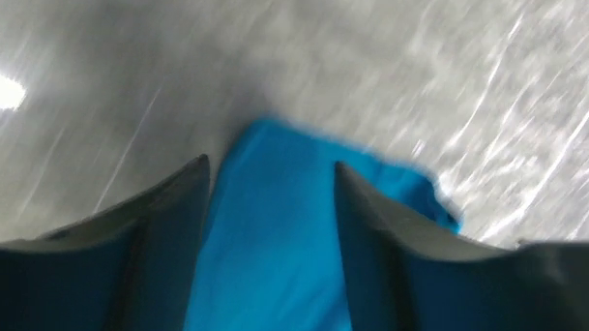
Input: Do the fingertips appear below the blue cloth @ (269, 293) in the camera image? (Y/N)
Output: N.
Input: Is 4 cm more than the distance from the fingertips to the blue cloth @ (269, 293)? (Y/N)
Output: N.
